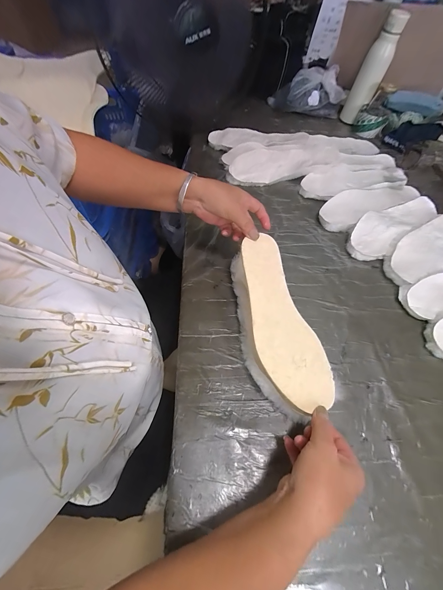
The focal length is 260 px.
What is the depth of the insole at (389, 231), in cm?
55.8
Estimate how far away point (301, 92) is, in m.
0.782
